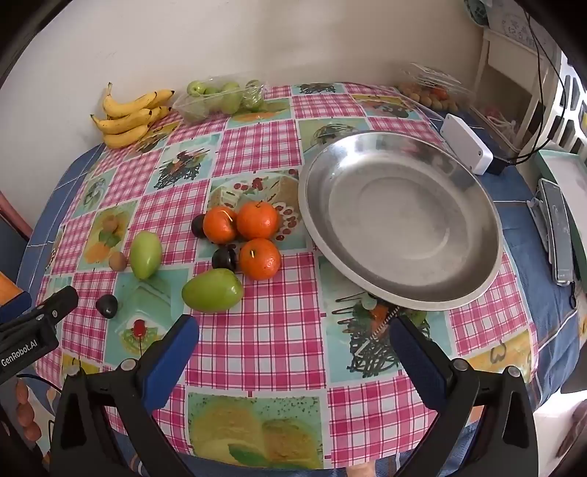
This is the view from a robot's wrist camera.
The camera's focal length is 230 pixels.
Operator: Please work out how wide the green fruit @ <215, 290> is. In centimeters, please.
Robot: 3.4 cm
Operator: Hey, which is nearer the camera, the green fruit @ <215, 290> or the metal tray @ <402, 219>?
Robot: The green fruit
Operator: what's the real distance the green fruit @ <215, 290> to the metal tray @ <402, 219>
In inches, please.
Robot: 7.7 in
